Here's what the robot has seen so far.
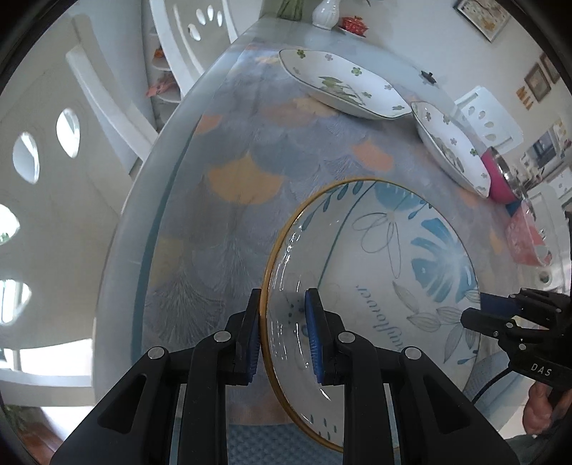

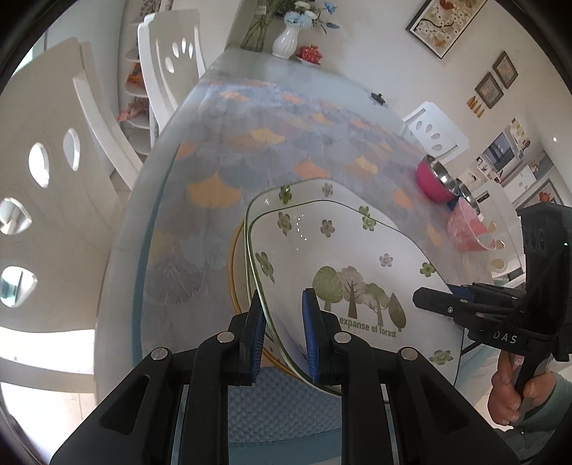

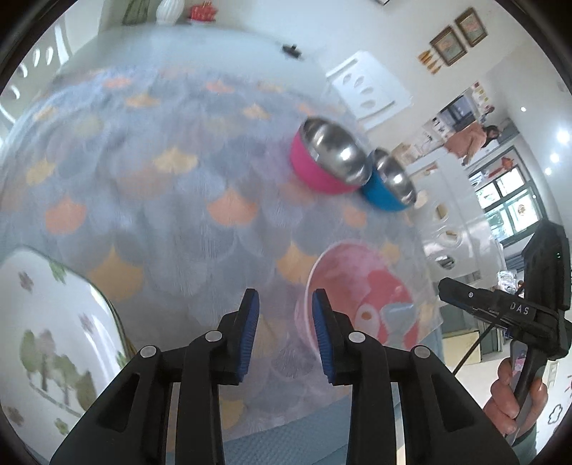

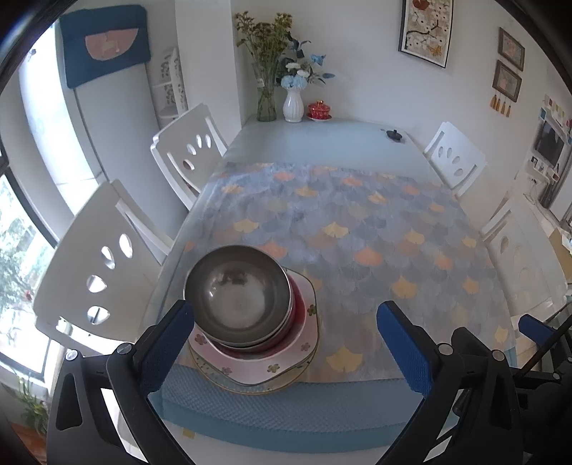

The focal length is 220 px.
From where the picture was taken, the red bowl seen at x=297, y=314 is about 24.5 centimetres away.
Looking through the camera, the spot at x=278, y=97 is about 85.1 centimetres away.
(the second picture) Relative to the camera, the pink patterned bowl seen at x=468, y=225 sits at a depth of 31.7 centimetres.
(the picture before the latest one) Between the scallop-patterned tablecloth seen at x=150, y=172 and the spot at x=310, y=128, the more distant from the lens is the spot at x=310, y=128.
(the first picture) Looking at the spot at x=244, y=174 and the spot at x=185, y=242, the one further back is the spot at x=244, y=174.
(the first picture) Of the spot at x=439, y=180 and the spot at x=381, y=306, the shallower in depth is the spot at x=381, y=306.
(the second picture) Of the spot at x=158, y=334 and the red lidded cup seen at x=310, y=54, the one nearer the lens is the spot at x=158, y=334.
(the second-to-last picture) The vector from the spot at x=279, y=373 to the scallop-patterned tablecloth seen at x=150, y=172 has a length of 24.9 centimetres.
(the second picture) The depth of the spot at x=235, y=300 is 17.1 centimetres.
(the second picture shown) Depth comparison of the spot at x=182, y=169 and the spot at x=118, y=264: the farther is the spot at x=182, y=169.
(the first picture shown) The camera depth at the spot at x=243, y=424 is 9.7 centimetres.
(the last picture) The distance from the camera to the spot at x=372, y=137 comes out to 80.5 centimetres.
